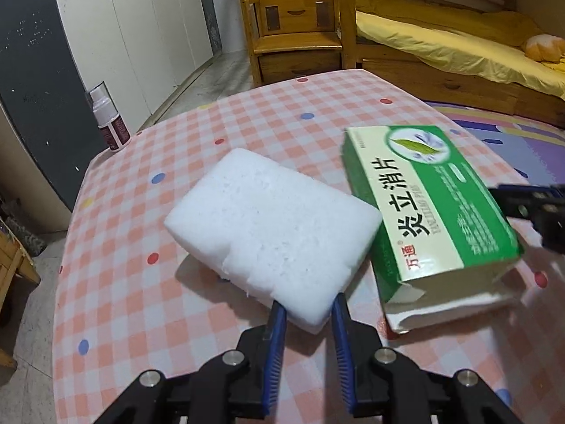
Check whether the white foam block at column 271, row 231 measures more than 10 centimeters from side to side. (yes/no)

No

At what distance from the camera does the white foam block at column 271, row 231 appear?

128 millimeters

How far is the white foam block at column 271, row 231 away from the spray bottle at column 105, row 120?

298 millimeters

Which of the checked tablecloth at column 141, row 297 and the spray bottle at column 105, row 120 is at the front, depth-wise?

The checked tablecloth

